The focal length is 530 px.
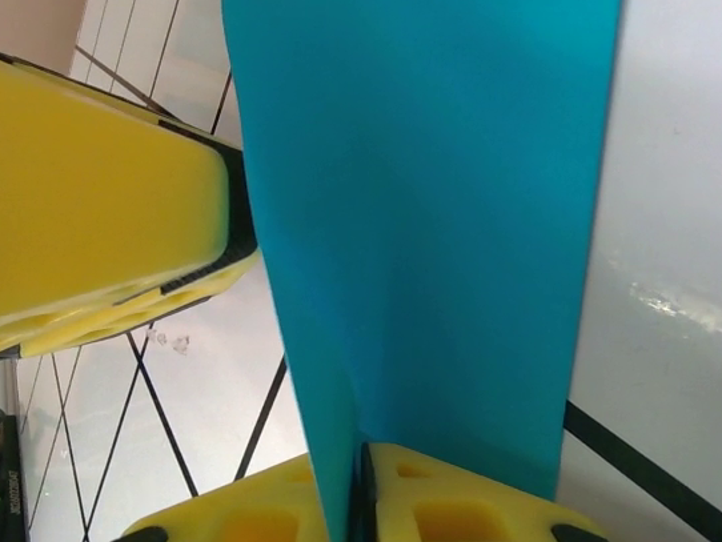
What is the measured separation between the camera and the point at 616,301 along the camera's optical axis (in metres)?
0.078

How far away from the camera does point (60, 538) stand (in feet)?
0.955

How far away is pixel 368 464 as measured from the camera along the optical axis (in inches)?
3.22

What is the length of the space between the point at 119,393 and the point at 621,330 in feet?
0.768

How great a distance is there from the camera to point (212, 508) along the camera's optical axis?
6.8 cm

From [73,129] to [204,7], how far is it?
206mm

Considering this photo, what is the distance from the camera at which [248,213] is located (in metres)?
0.081

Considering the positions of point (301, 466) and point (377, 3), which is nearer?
point (301, 466)

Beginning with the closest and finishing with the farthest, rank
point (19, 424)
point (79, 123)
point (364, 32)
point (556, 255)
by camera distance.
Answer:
point (79, 123) < point (556, 255) < point (364, 32) < point (19, 424)

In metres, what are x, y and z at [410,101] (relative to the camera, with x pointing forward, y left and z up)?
(0.106, -0.010, 0.034)

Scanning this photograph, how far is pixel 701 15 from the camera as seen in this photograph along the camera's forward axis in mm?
75

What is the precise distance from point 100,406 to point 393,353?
22.7 centimetres

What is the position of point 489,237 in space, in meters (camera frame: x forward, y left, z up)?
(0.093, -0.023, 0.006)

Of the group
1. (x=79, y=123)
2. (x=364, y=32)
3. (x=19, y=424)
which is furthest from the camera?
(x=19, y=424)

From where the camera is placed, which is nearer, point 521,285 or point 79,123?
point 79,123

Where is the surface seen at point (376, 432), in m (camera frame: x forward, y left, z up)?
(0.097, -0.003, -0.030)

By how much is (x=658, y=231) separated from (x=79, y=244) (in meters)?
0.077

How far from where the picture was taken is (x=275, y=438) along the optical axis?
0.461 feet

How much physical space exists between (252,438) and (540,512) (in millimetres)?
101

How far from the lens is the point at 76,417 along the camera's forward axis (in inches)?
11.92

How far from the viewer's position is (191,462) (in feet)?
0.580

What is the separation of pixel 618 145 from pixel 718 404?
3.9cm
